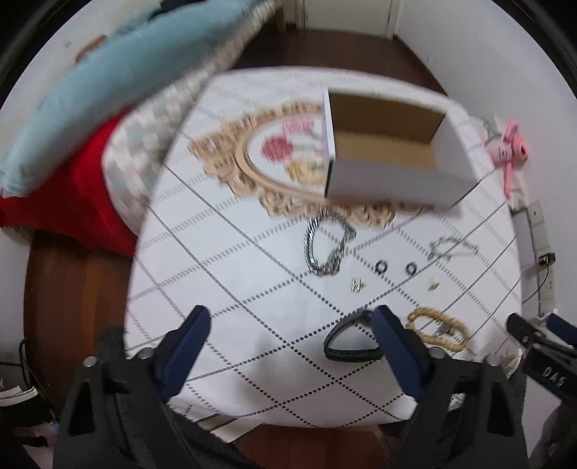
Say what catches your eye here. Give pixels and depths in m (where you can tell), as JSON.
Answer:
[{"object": "wooden bead bracelet", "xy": [438, 328]}, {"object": "quilted table", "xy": [234, 282], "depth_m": 0.223}, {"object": "open white cardboard box", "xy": [393, 159]}, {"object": "blue duvet", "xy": [108, 79]}, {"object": "thick silver chain", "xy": [325, 245]}, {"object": "thin silver chain", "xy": [450, 247]}]

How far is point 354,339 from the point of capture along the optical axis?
7.90 inches

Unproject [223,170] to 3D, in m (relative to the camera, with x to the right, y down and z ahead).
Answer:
(-0.087, -0.097, 0.267)

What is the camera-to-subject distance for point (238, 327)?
0.209 m

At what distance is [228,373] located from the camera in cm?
19.4

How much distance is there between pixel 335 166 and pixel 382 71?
4.833 ft

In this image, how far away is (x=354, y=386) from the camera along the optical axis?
185mm

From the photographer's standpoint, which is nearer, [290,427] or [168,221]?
[290,427]

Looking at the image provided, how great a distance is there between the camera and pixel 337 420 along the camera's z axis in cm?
17.4

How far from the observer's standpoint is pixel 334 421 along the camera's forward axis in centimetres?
17.3

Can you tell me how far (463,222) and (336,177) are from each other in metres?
0.193

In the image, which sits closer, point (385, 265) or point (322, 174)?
point (385, 265)

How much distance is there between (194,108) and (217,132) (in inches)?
4.15

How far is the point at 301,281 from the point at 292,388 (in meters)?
0.112

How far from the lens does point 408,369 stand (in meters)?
0.069

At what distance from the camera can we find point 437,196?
0.217 metres

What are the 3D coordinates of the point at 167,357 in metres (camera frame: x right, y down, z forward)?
(-0.047, 0.043, 0.068)

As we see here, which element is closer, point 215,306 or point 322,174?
point 215,306
